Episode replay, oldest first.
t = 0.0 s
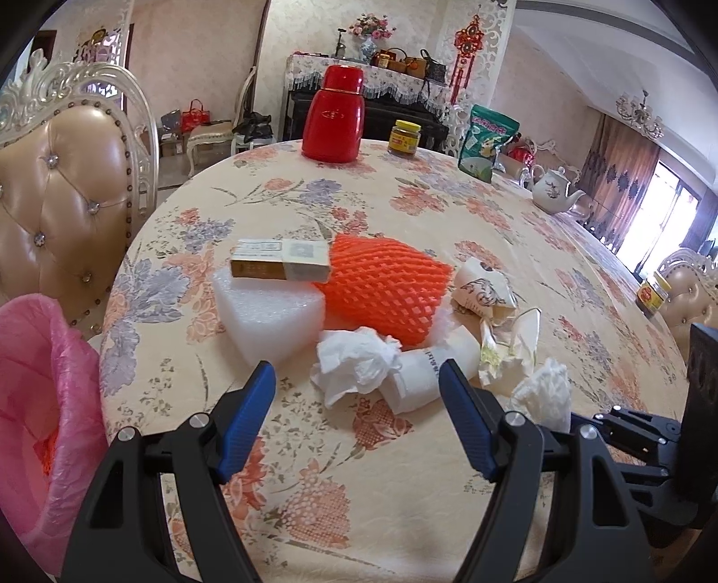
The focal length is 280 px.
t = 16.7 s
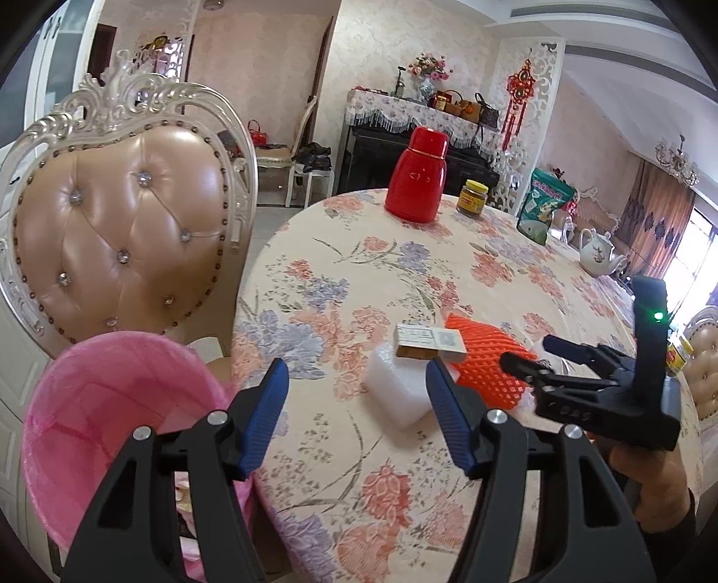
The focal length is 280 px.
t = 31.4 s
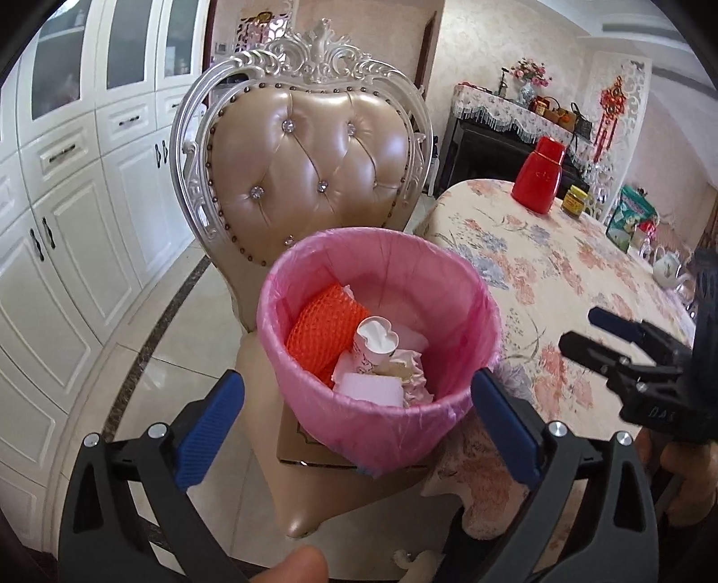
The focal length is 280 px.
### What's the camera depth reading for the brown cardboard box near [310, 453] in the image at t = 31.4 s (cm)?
Approximately 34.0 cm

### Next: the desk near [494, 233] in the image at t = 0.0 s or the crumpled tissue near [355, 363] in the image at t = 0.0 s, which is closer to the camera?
The crumpled tissue

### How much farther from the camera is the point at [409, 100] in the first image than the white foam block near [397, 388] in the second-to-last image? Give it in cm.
190.7 cm

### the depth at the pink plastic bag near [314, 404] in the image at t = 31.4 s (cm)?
Approximately 19.2 cm

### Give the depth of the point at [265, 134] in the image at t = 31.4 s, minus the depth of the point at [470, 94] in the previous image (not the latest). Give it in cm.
-181.7 cm

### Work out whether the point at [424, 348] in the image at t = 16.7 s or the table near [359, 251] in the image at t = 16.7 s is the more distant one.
The table near [359, 251] in the image at t = 16.7 s

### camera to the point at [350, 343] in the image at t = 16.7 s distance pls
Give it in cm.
Approximately 31.1 cm

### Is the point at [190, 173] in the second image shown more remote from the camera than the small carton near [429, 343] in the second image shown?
Yes

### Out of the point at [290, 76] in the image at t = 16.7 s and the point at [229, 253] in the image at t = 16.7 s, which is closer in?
The point at [229, 253] in the image at t = 16.7 s

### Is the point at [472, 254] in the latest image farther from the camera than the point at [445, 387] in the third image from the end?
Yes

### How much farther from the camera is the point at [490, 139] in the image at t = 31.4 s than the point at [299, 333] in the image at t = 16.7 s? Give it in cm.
160.3 cm

